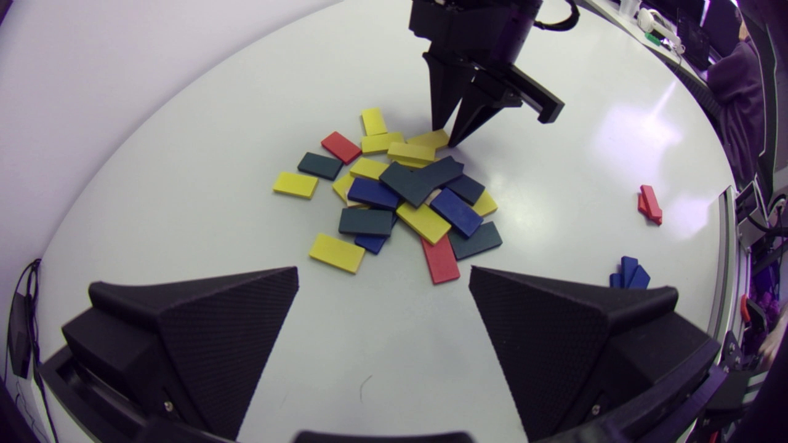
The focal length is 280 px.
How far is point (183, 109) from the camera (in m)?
0.364
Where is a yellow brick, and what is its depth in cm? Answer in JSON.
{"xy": [332, 251], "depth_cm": 21.9}
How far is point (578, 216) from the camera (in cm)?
22.0
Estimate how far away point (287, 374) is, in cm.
17.4
